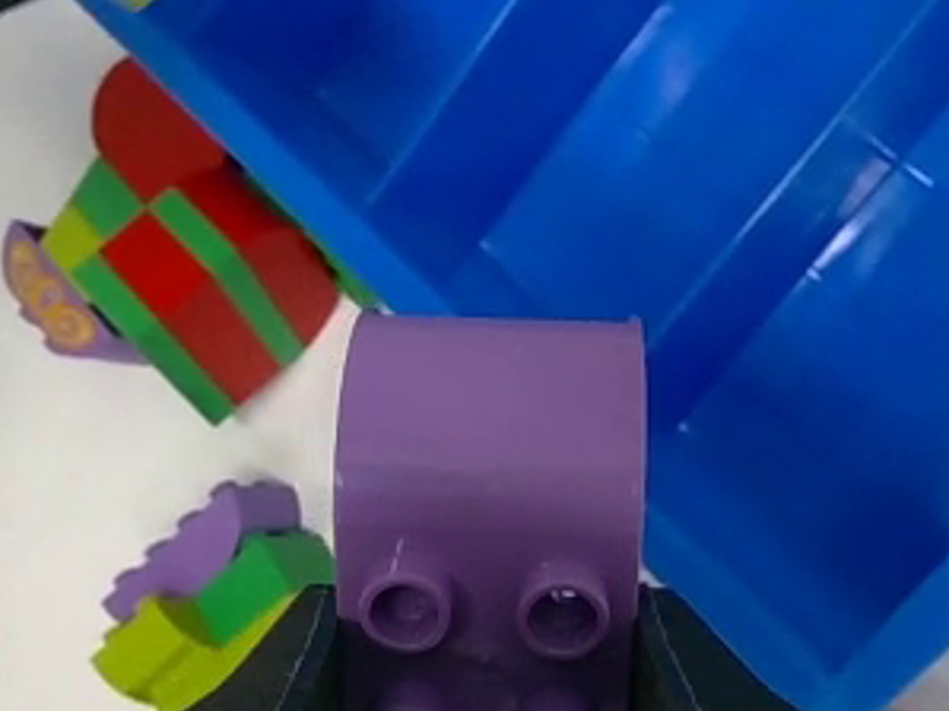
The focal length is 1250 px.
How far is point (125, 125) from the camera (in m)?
0.40
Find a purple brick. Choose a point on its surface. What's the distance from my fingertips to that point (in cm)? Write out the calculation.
Where the fingertips would meet: pixel (488, 616), depth ≈ 14.9 cm
Purple brick: pixel (490, 490), depth ≈ 12.6 cm
Ahead = object depth - fingertip depth = 12.6 - 14.9 = -2.3 cm
Right of the fingertips ≈ 0.1 cm
Down from the fingertips ≈ -1.6 cm
Distance = sqrt(ahead^2 + right^2 + down^2) = sqrt((-2.3)^2 + 0.1^2 + (-1.6)^2) = 2.8 cm
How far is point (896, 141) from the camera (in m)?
0.30
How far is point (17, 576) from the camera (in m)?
0.45
